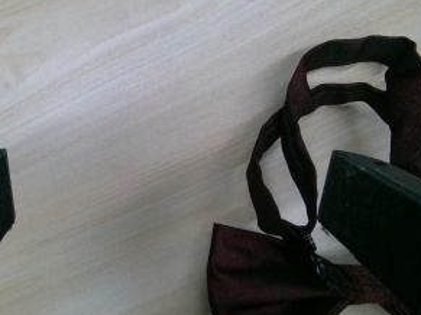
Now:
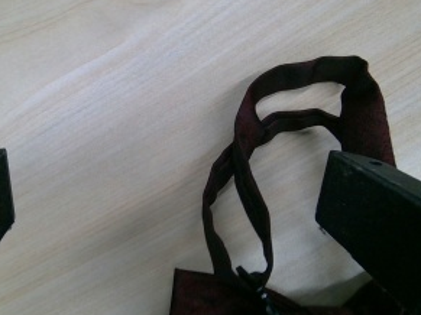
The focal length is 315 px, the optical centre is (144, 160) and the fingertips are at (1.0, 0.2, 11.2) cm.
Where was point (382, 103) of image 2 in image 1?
out of view
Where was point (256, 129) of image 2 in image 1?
[306, 97]
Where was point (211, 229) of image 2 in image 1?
[261, 184]
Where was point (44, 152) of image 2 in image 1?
[95, 105]
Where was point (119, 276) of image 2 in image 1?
[160, 227]
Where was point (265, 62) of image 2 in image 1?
[315, 38]
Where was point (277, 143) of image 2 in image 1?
[319, 114]
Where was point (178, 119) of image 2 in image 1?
[227, 85]
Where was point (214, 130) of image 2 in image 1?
[261, 98]
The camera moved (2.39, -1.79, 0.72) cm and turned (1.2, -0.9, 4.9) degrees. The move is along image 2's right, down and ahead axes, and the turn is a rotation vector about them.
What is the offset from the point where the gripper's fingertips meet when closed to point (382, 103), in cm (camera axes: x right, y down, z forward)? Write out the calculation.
Same point in image 1: out of view, so can't triangulate
Depth: about 13.1 cm
Right of the camera = (x - centre x) * depth / focal length = (382 - 144) * 13.1 / 315 = 9.9 cm
Down from the camera = (y - centre y) * depth / focal length = (103 - 160) * 13.1 / 315 = -2.4 cm
Offset = (right, down, depth) - fingertips = (9.9, -2.4, 13.1) - (1.0, 0.2, 11.2) = (8.9, -2.6, 1.9) cm
If I closed now, would that point be between the fingertips? no
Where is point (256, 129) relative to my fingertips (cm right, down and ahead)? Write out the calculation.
Same point in image 1: (306, 97)
Lens distortion: small
Corrected for the turn = (306, 97) rotated by (-1.2, 0.9, -4.9) degrees = (306, 90)
Disparity in x = 306 - 256 = 50 px
Pixels from centre = 306 - 144 = 162 px
Depth = (focal length * move right - pixels from centre * move ahead) / disparity = (315 * 2.39 - 162 * 0.72) / 50 = (752.85 - 116.64) / 50 = 636.21 / 50 = 12.7 cm
Right of the camera = (x - centre x) * depth / focal length = (256 - 144) * 12.7 / 315 = 4.5 cm
Down from the camera = (y - centre y) * depth / focal length = (129 - 160) * 12.7 / 315 = -1.2 cm
Offset = (right, down, depth) - fingertips = (4.5, -1.2, 12.7) - (1.0, 0.2, 11.2) = (3.5, -1.4, 1.5) cm
If I closed now, would that point be between the fingertips? no
